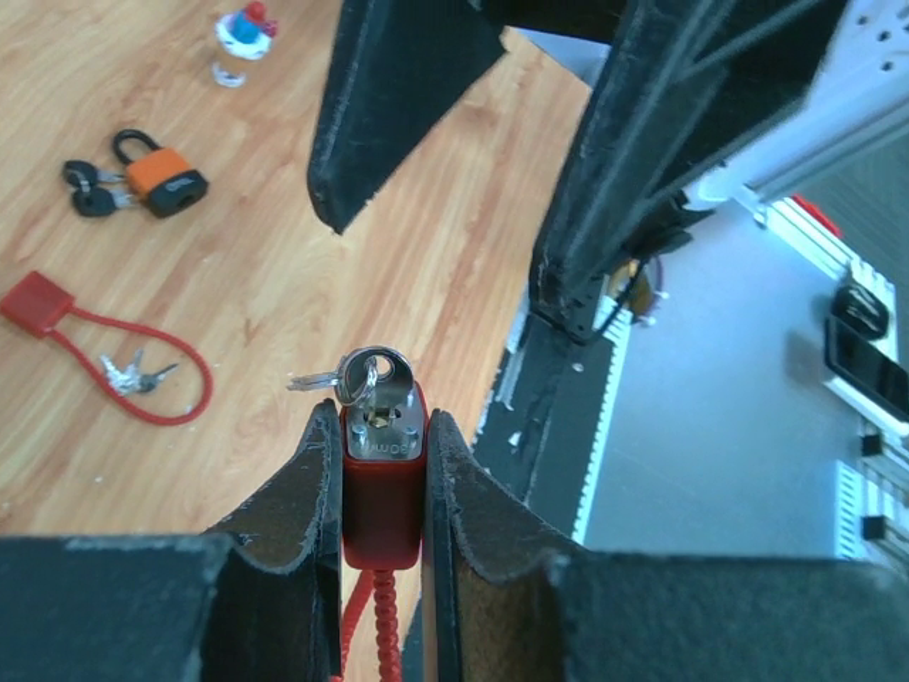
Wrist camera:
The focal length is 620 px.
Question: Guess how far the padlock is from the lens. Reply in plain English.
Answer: The camera sees the padlock at a depth of 442 mm.

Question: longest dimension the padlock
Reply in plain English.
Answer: A ruler laid along the padlock would read about 78 mm.

